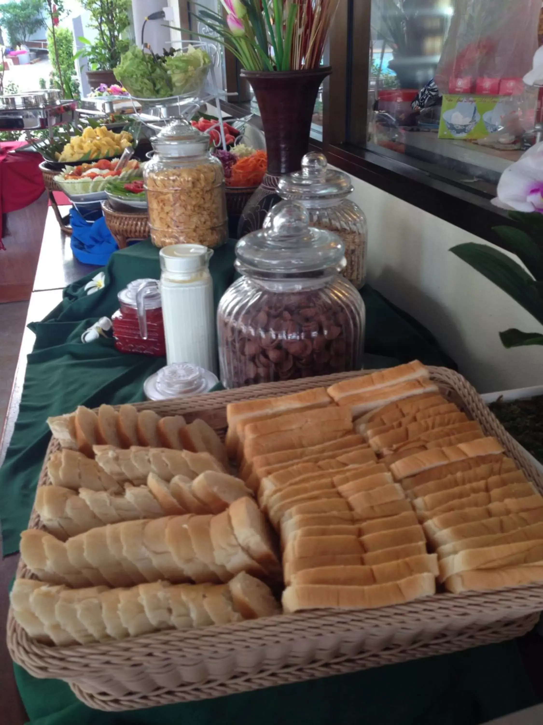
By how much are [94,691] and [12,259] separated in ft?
10.8

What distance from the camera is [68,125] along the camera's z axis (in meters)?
2.39

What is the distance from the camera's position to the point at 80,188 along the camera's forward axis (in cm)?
165

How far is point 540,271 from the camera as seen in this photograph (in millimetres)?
553

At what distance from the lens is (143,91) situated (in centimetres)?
140

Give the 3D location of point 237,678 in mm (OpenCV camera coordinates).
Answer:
(-27, 247, 465)

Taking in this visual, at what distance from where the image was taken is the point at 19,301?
341 centimetres

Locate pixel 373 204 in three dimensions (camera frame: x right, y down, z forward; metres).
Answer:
(0.22, -0.34, 1.28)

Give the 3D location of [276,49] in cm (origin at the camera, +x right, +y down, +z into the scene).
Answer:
(1, -54, 103)

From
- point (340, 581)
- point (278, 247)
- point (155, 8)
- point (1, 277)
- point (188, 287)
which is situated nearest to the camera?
point (340, 581)

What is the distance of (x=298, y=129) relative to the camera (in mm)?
1108

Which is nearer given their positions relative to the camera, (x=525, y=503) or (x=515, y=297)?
(x=525, y=503)

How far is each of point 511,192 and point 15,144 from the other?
3672 millimetres

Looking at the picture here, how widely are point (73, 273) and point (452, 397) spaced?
46.1 inches

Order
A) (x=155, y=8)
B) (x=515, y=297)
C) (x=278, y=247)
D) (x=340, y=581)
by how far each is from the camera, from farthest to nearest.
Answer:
(x=155, y=8) → (x=278, y=247) → (x=515, y=297) → (x=340, y=581)

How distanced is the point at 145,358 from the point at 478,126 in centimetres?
75

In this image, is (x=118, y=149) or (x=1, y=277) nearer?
(x=118, y=149)

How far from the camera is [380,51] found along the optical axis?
1.39m

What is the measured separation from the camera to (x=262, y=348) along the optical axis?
75 cm

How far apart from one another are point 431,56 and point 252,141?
0.90 metres

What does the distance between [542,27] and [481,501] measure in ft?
2.97

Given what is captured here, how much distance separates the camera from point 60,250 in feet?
5.74

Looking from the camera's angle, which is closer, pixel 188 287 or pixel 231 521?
pixel 231 521
